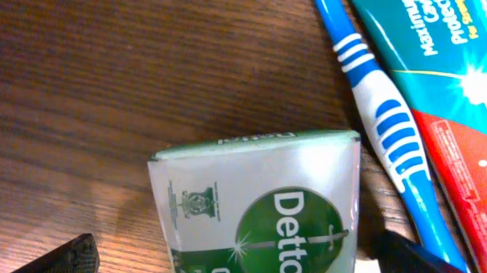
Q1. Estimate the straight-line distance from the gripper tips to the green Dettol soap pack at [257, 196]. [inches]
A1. 1.4 in.

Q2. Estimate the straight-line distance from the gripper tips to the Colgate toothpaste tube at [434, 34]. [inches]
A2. 3.6 in.

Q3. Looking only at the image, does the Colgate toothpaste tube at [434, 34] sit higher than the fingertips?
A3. Yes.

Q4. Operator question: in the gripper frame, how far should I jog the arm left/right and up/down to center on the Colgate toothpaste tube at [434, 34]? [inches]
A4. Right by 2.3 in / up by 2.7 in.

